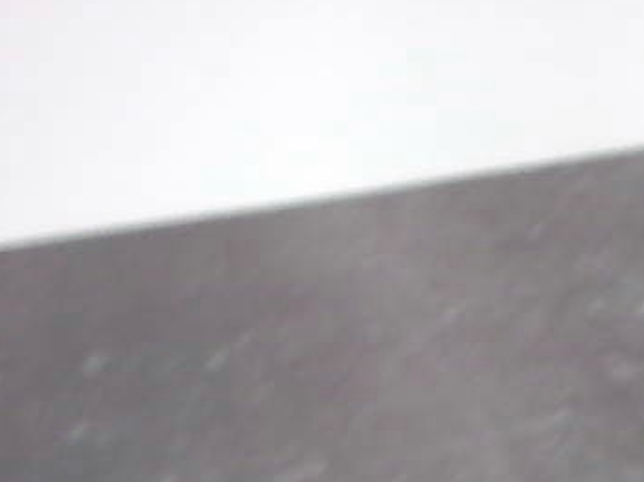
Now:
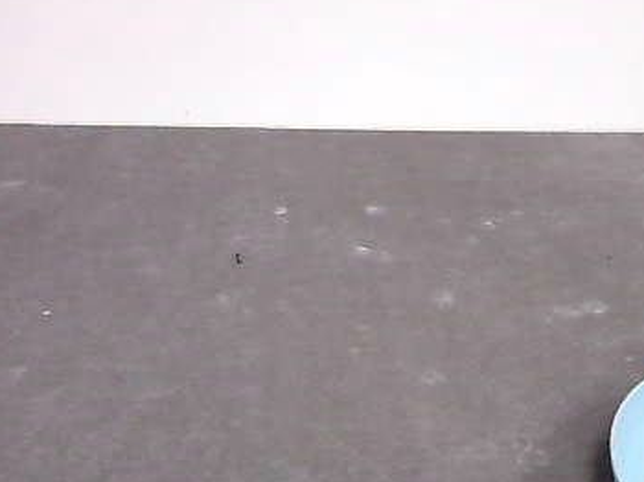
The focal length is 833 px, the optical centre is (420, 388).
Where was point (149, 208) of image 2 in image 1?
out of view
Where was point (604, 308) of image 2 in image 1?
[321, 465]
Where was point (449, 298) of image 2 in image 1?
out of view
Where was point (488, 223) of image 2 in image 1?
[214, 360]
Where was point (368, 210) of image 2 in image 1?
[89, 365]
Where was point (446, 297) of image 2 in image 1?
out of view
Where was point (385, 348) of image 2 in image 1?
out of view
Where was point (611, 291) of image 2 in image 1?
[330, 439]
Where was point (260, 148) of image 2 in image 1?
out of view
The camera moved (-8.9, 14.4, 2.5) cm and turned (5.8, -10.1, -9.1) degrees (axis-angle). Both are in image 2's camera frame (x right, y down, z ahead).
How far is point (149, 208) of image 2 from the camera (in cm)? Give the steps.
Match in image 1: out of view, so can't triangulate
Depth by eye ≈ 56.9 cm
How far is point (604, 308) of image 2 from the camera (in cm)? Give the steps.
Match in image 1: (321, 465)
Lens distortion: small
With the camera's turn undone = (321, 465) rotated by (-5.8, 10.1, 9.1) degrees = (450, 545)
Disparity in y = 545 - 308 = 237 px
Pixels from centre = 545 - 388 = 157 px
Depth = (focal length × move down - pixels from centre × move ahead) / disparity = (833 × 14.4 - 157 × 2.5) / 237 = (11995.2 - 392.5) / 237 = 11602.7 / 237 = 49.0 cm
